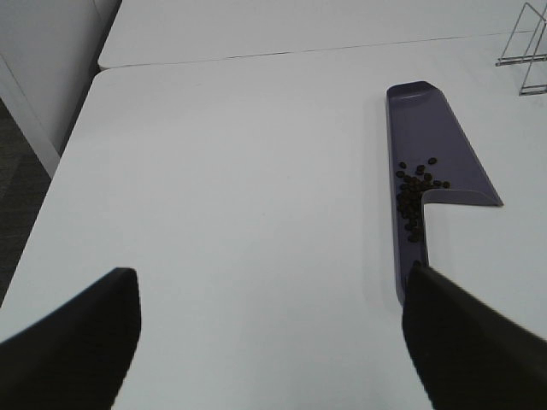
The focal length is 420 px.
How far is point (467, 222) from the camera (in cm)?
46.3
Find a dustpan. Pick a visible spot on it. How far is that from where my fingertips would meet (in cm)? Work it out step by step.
Where the fingertips would meet: at (271, 297), depth ~ 12.1 cm
Dustpan: at (427, 145), depth ~ 54.3 cm
Forward = object depth - fingertip depth = 54.3 - 12.1 = 42.2 cm
Right of the fingertips ~ 20.0 cm
Down from the fingertips ~ -8.4 cm
Distance = sqrt(forward**2 + right**2 + down**2) = sqrt(42.2**2 + 20.0**2 + (-8.4)**2) = 47.4 cm
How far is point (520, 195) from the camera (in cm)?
48.5
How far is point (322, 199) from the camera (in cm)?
49.4
